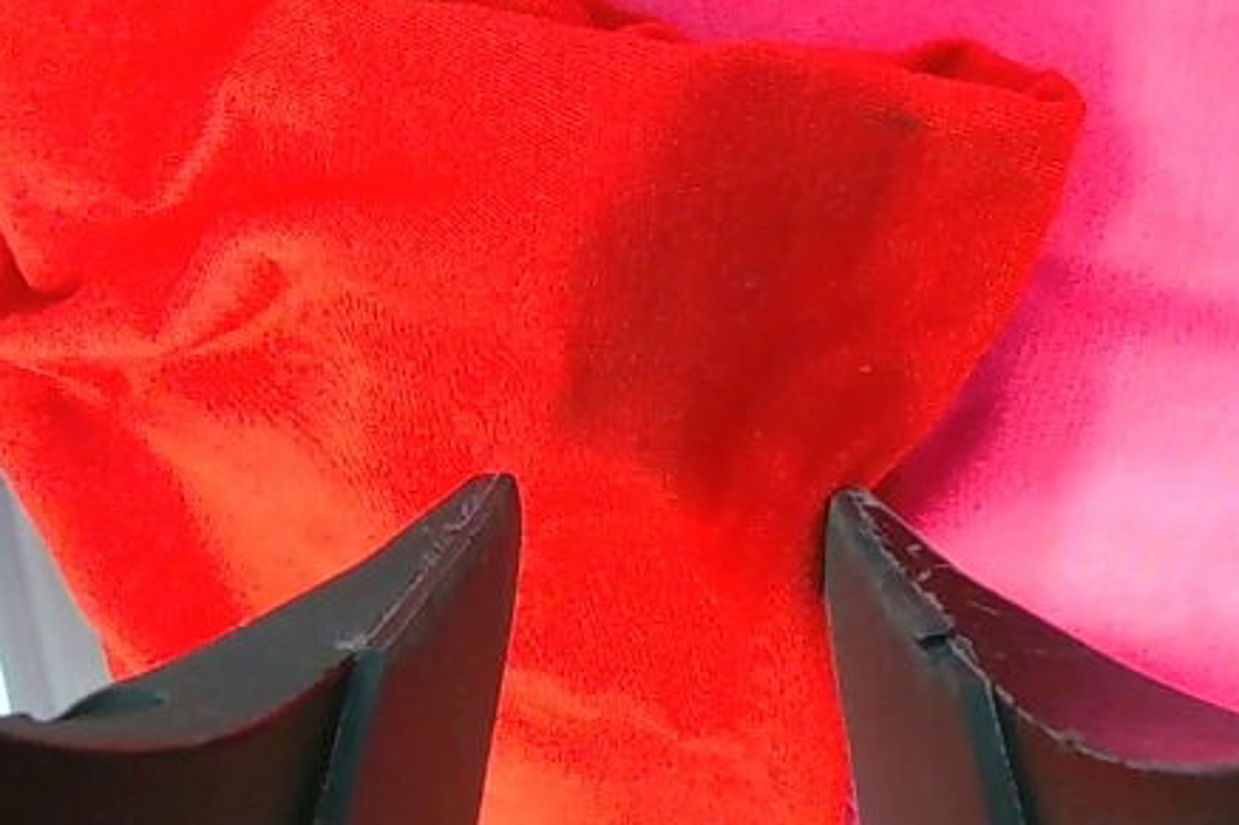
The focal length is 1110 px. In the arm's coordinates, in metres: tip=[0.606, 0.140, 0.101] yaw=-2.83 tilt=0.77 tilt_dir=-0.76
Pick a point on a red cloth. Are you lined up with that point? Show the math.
Red cloth: pixel (341, 214)
Where the gripper would land if lowered straight down: (705, 481)
Offset right in the image ≈ -0.050 m
Offset up in the image ≈ 0.037 m
Image right, in the arm's axes = (cos(yaw), sin(yaw)) = (cos(-2.83), sin(-2.83)) = (-0.952, -0.307)
Image up, in the arm's axes = (-sin(yaw), cos(yaw)) = (0.307, -0.952)
Move = offset right * image right + offset up * image up = -0.050 * (-0.952, -0.307) + 0.037 * (0.307, -0.952) = (0.059, -0.020) m
Goal = tip + move = (0.606, 0.140) + (0.059, -0.020) = (0.665, 0.120) m
Length of the move = sqrt(0.059^2 + (-0.020)^2) = 0.062 m
Lined up (within 0.02 m)? 0.062 >= 0.02, so no
